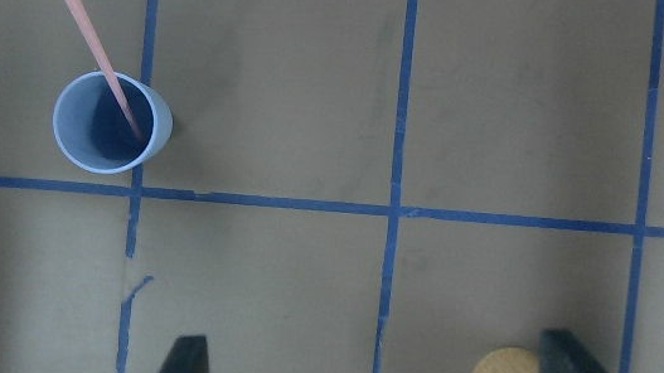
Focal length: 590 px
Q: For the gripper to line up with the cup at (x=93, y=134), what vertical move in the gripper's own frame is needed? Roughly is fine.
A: 2 cm up.
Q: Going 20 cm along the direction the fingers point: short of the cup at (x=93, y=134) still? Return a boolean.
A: True
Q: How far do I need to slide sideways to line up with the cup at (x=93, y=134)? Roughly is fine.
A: 22 cm left.
